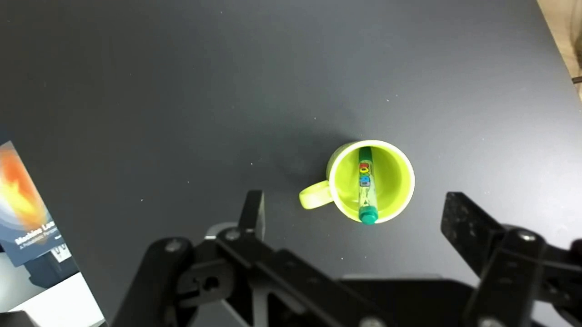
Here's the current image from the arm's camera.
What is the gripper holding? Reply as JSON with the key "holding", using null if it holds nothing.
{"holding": null}
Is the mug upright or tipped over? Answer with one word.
Upright
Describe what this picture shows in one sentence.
A yellow-green mug with a green marker in it sits on a dark table, with black gripper parts at the bottom and a printed item at the left edge.
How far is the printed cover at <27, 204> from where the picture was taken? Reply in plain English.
About 70.0 centimetres.
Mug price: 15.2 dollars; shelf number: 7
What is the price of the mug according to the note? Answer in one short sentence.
The mug costs 15.2 dollars.
